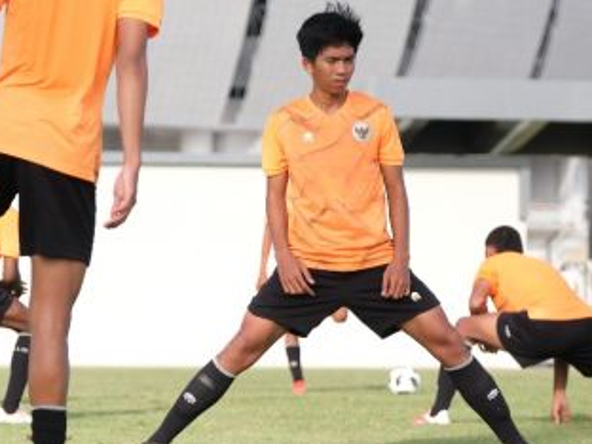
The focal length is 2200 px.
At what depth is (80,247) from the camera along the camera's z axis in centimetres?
681

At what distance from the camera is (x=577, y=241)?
213ft

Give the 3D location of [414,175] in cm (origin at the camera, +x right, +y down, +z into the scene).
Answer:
(143, -56, 2655)

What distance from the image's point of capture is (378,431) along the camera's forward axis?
11969mm

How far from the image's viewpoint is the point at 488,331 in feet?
39.3

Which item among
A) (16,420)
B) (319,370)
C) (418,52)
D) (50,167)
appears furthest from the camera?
(418,52)

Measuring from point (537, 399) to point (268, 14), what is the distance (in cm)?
2909

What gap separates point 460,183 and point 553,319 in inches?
590

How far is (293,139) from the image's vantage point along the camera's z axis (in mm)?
9169

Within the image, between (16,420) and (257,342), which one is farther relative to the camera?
(16,420)

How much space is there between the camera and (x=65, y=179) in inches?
267

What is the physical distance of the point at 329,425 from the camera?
12599mm

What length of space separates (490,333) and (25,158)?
221 inches

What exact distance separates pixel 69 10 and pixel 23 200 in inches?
24.2

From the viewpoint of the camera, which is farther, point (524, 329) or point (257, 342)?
point (524, 329)

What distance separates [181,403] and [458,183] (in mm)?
17639

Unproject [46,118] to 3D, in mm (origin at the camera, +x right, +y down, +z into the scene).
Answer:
(-765, -318, 6783)

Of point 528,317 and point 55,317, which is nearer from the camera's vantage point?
point 55,317

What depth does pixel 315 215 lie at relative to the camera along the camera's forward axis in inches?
357

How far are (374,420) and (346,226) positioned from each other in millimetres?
4495

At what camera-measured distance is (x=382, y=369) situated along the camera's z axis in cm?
2603

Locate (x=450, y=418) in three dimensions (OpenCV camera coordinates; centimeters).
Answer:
(93, 118, 1326)

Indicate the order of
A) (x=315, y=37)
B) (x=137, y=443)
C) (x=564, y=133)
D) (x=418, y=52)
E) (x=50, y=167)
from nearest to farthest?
1. (x=50, y=167)
2. (x=315, y=37)
3. (x=137, y=443)
4. (x=564, y=133)
5. (x=418, y=52)
